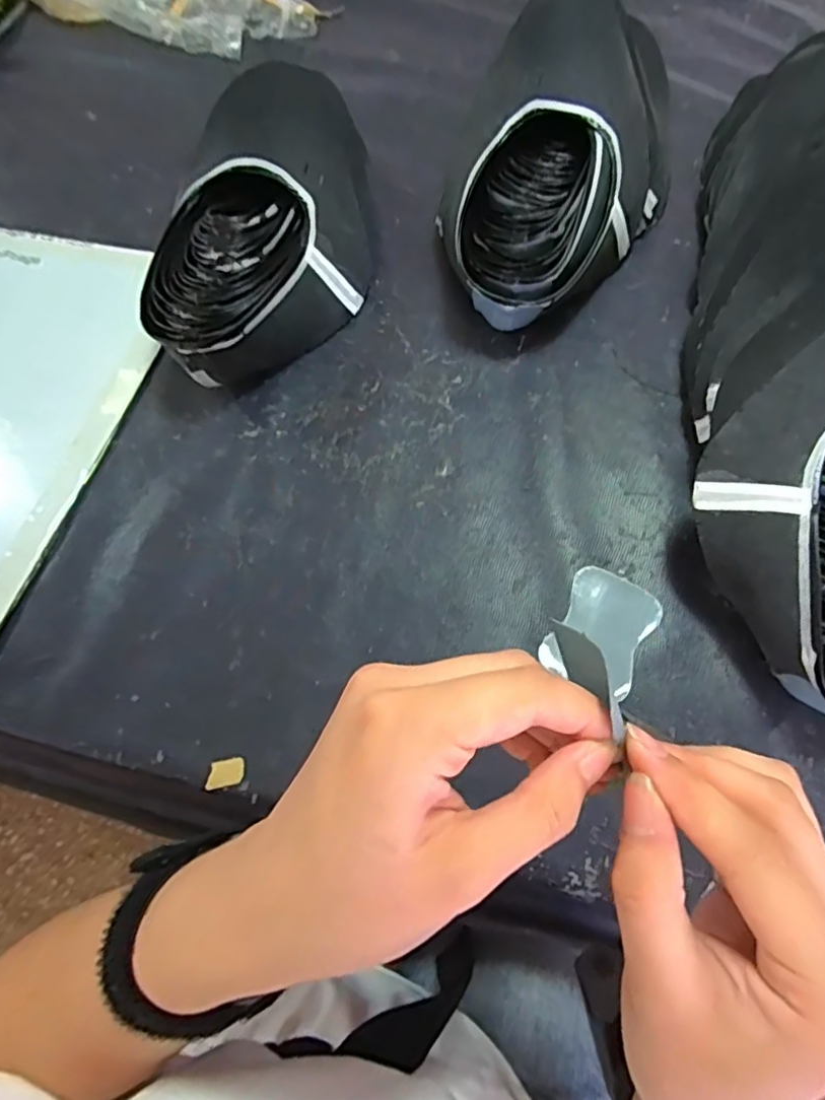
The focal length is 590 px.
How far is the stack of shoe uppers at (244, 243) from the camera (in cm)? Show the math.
Edges: (329, 79), (206, 387)
True span ≈ 25.5 cm
Span in the image = sqrt((329 - 206)^2 + (387 - 79)^2) = 332 px
Depth = focal length * true span / span in the image = 590 * 25.5 / 332 = 45.3 cm
